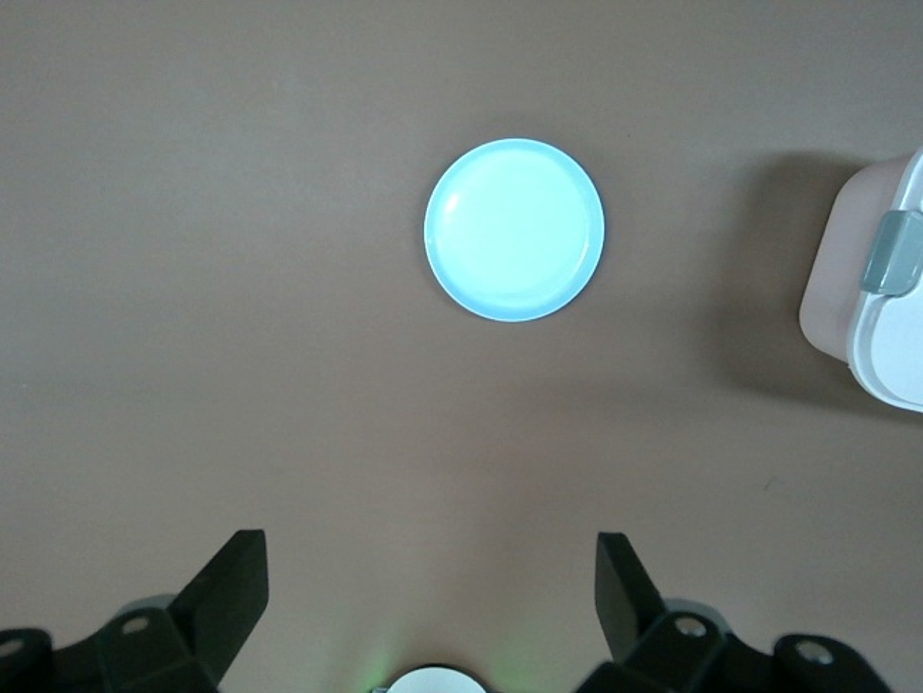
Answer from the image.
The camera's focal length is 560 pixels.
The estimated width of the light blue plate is 7.3 in.
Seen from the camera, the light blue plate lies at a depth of 23.3 in.
